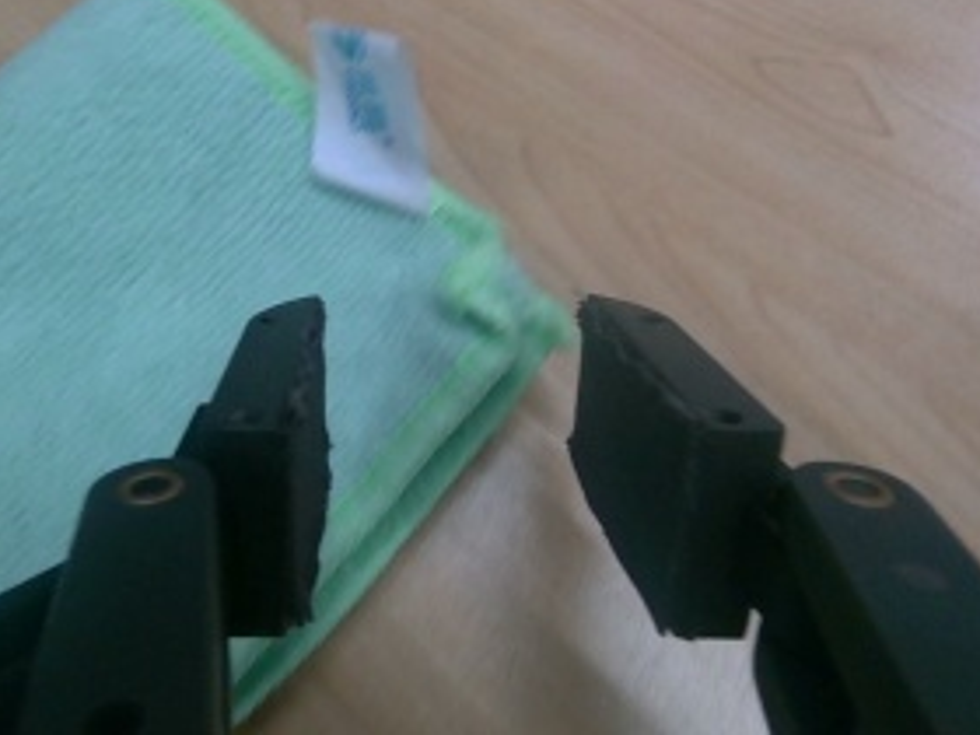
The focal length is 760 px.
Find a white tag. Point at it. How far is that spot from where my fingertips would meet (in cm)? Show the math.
Where the fingertips would meet: at (447, 358), depth ≈ 11.2 cm
White tag: at (369, 127), depth ≈ 16.0 cm
Forward = object depth - fingertip depth = 16.0 - 11.2 = 4.8 cm
Right of the fingertips ≈ -1.3 cm
Down from the fingertips ≈ -4.6 cm
Total distance = √(forward² + right² + down²) = √(4.8² + (-1.3)² + (-4.6)²) = 6.8 cm
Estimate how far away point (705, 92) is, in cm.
16.3
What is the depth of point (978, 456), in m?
0.126
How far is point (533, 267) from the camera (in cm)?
14.6
